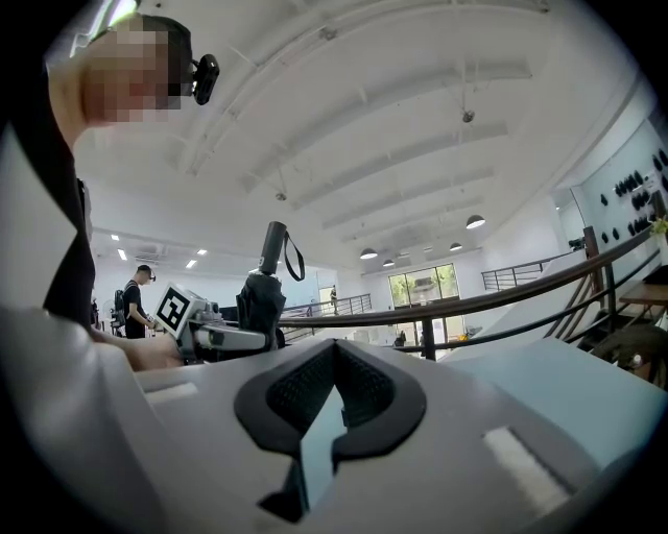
[INFO] umbrella (x, y): (263, 292)
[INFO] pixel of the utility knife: not in view
